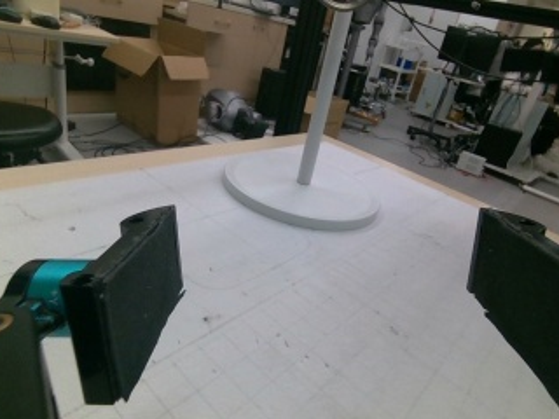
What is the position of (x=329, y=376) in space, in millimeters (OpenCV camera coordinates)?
(33, 110, 248)

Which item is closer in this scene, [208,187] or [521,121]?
[208,187]

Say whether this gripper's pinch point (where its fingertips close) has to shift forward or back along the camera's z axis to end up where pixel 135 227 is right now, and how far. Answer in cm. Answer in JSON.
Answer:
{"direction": "back", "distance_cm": 2.9}

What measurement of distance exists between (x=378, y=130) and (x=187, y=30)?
217.7 cm

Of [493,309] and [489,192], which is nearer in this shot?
[493,309]

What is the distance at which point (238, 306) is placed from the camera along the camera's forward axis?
0.290 meters

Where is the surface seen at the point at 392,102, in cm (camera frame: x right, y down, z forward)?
(141.4, -134.6, 471.1)

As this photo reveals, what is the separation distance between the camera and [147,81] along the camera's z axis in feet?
7.277

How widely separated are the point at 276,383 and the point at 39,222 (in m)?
0.249

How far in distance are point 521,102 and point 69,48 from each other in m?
3.552

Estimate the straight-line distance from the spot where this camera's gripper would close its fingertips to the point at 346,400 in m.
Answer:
0.167

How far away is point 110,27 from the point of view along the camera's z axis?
235.8cm

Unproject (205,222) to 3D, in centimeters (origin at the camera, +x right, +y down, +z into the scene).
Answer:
(-7.5, 1.3, 38.8)

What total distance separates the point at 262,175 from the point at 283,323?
252 millimetres

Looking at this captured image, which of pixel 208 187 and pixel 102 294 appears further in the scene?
pixel 208 187

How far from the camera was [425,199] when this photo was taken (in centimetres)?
57.8

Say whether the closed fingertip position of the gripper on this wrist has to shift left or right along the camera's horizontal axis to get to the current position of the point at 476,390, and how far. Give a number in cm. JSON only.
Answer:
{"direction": "right", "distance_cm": 12.5}

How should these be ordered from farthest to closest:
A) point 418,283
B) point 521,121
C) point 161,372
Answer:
point 521,121
point 418,283
point 161,372

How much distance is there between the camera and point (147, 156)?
50.8 centimetres

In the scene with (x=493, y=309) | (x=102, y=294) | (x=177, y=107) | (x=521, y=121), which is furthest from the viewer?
(x=521, y=121)

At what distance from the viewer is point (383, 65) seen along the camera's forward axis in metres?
4.416

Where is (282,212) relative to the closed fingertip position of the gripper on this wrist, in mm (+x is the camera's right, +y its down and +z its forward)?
(-9, -5, 304)

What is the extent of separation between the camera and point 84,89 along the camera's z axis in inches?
96.36

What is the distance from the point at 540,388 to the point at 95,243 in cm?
36.6

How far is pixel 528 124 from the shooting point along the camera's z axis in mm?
3275

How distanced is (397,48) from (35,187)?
465.4cm

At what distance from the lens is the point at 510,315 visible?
82 millimetres
